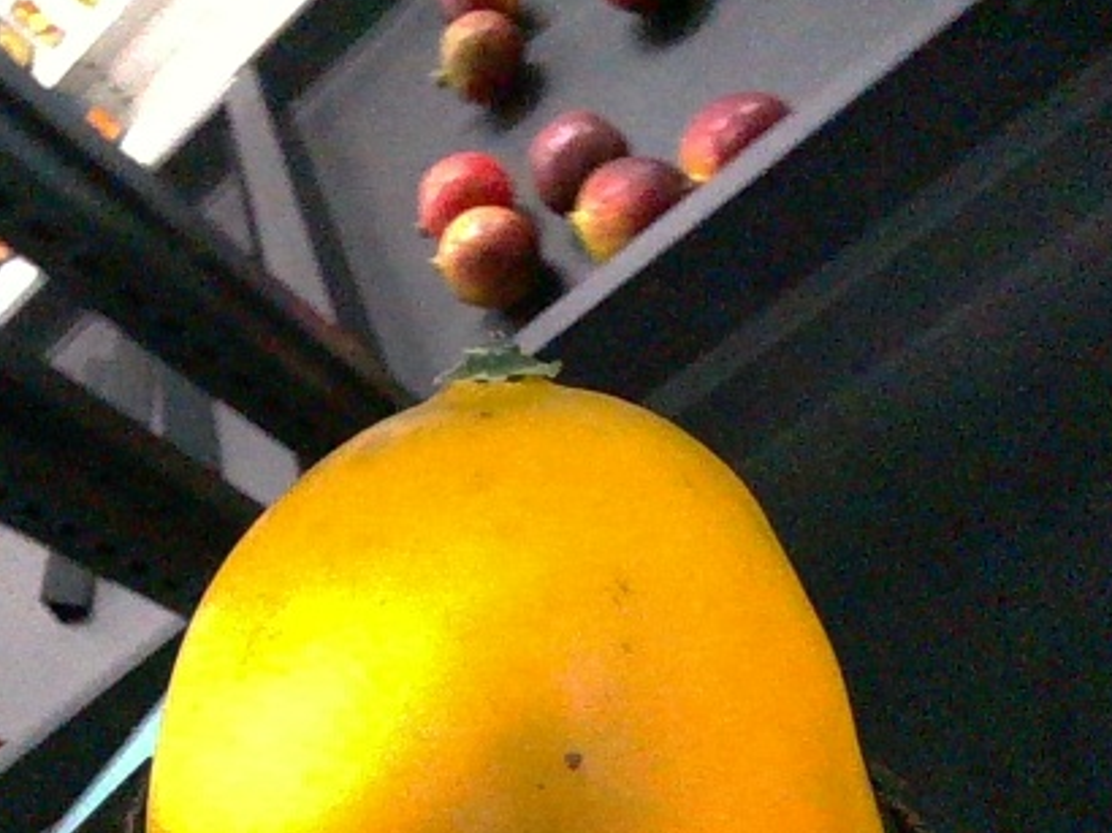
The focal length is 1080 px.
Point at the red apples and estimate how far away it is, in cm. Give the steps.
Position in the image: (568, 156)
Edge pixels: (534, 188), (606, 122)
Apparent size = √((606 - 534)² + (188 - 122)²) = 98 px
Physical size ≈ 6.9 cm
Depth = focal length × physical size / apparent size = 1080 × 6.9 / 98 = 76.0 cm
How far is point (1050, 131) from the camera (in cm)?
57.3
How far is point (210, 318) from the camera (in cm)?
56.1
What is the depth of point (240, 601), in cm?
8.6
